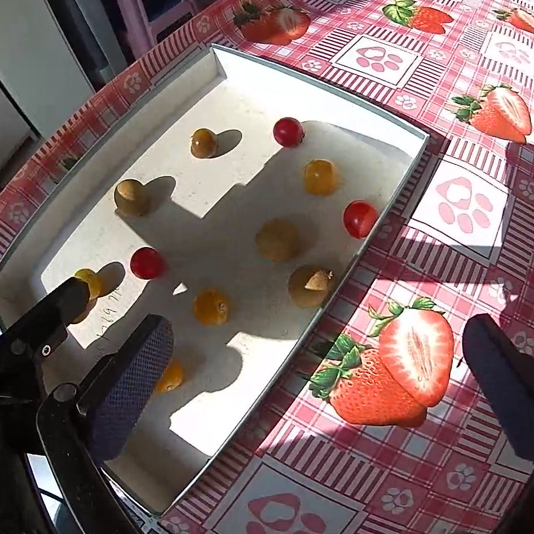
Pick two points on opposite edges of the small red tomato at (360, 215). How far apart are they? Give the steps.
Physical size ≈ 2.2 cm
Endpoints: (348, 232), (369, 203)
Apparent size = sqrt((369 - 348)^2 + (232 - 203)^2) = 36 px
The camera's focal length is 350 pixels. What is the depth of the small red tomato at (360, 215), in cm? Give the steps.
Depth = focal length * physical size / apparent size = 350 * 2.2 / 36 = 21.4 cm
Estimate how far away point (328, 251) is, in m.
0.217
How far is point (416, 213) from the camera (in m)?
0.231
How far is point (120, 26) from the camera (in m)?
1.032
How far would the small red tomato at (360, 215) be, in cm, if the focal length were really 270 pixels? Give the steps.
Depth = focal length * physical size / apparent size = 270 * 2.2 / 36 = 16.5 cm
